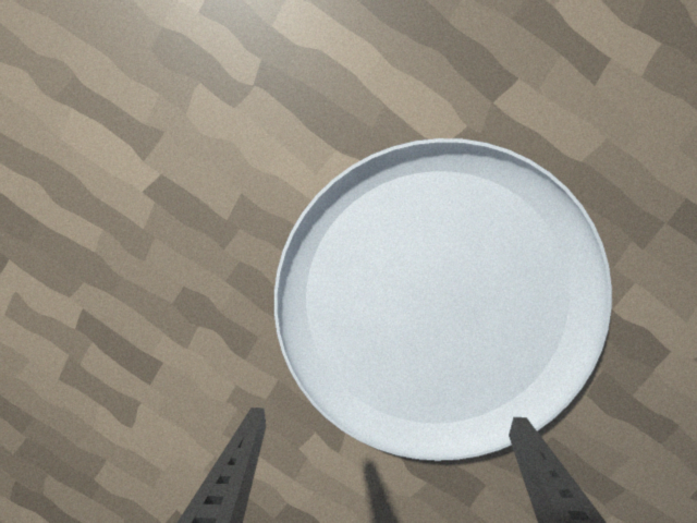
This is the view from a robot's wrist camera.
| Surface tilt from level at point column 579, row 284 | 27° |
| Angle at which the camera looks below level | 79° |
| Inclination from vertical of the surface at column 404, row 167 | 63° |
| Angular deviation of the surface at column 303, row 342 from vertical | 61° |
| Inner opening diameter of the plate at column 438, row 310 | 151mm |
